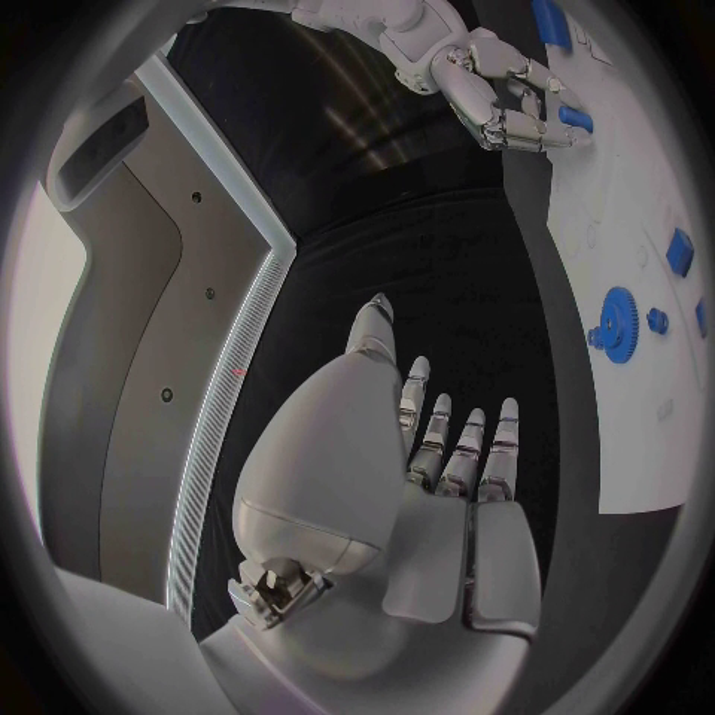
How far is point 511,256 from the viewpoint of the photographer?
582 millimetres

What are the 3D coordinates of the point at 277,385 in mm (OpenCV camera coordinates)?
(-426, 117, 987)

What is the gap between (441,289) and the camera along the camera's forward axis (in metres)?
0.698

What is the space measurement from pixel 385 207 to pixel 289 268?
801mm

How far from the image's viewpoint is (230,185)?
3.596ft

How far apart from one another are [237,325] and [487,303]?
55.98 inches

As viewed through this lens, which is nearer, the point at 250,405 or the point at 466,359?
the point at 466,359

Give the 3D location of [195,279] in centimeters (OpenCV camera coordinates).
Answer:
(-108.8, -41.4, 102.7)

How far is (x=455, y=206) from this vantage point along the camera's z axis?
2.675 feet

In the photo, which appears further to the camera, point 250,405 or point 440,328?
point 250,405

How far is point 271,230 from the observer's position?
1353 mm

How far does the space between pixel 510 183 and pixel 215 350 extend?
161.0cm

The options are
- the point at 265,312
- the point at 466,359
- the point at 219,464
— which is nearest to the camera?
the point at 466,359

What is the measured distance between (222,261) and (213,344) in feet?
1.542

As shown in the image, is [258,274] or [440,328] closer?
[440,328]

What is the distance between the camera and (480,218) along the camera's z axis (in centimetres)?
71.3

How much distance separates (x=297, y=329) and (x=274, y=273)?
577 mm

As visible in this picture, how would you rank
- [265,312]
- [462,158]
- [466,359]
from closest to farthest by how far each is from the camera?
[466,359], [462,158], [265,312]

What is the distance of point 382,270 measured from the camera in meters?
0.899

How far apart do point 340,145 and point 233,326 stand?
3.790ft

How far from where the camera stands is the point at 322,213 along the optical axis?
1.284 m

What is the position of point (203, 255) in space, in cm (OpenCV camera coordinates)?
(-106.1, -55.3, 104.6)

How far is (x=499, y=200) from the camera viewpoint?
687mm
